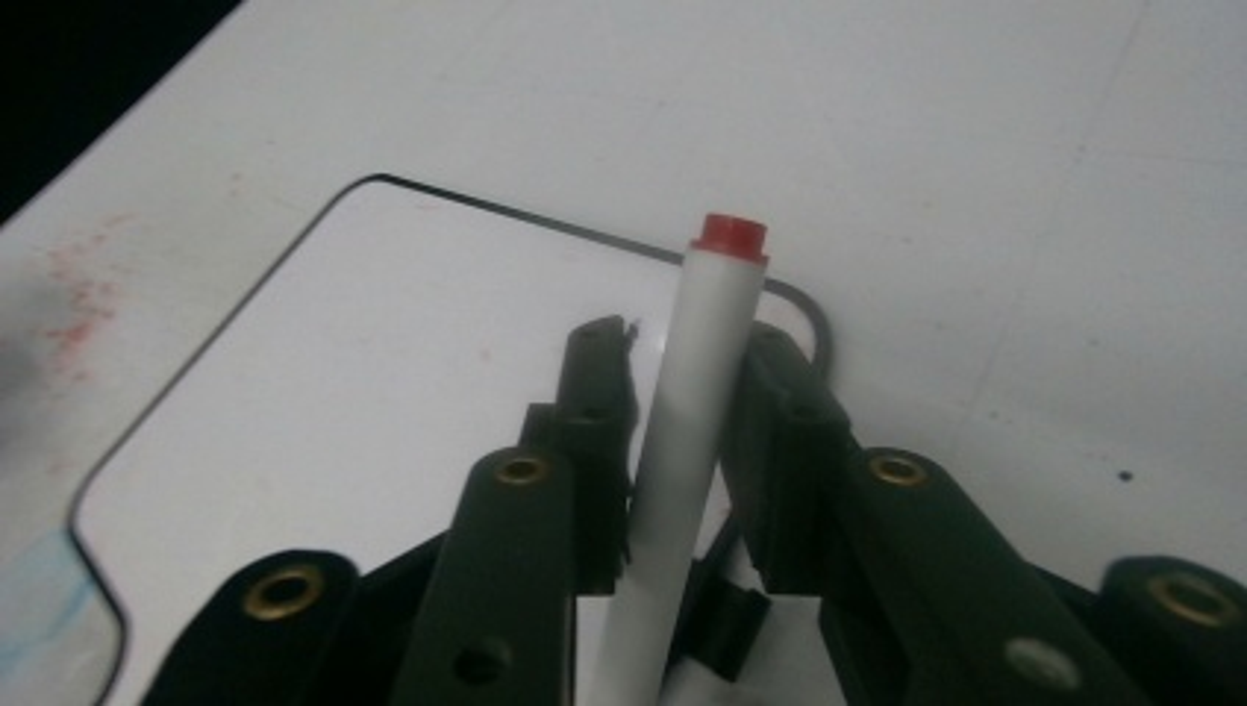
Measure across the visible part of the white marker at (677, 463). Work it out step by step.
Real span ≈ 1.0 cm
Edges: (642, 455), (711, 472)
Span in pixels = √((711 − 642)² + (472 − 455)²) = 71 px
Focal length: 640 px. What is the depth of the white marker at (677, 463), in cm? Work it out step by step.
Distance = focal length × real span / span in pixels = 640 × 1.0 / 71 = 9.0 cm
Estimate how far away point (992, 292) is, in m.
0.141
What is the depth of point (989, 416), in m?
0.128
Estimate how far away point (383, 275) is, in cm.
21.5
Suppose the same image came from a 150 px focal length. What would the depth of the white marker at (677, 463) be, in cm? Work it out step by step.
Distance = focal length × real span / span in pixels = 150 × 1.0 / 71 = 2.1 cm
